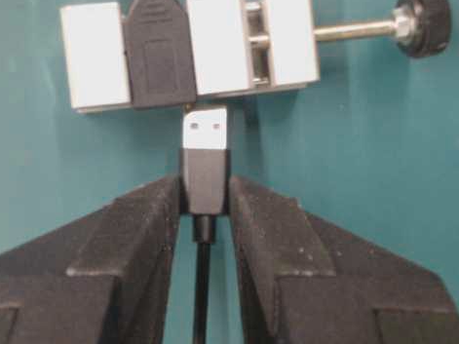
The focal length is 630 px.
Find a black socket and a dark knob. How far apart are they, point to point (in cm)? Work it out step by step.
Black socket: at (159, 53), depth ~ 16.4 cm
Dark knob: at (422, 22), depth ~ 17.3 cm
Gap in the image plane ~ 7.2 cm
Depth gap = 17.3 - 16.4 = 0.9 cm
Straight-line distance = sqrt(gap in the image plane**2 + depth gap**2) = sqrt(7.2**2 + 0.9**2) = 7.3 cm
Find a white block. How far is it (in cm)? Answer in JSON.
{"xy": [221, 40], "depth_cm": 16.5}
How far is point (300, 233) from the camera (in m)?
0.105
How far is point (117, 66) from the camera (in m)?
0.162
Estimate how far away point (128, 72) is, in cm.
16.4
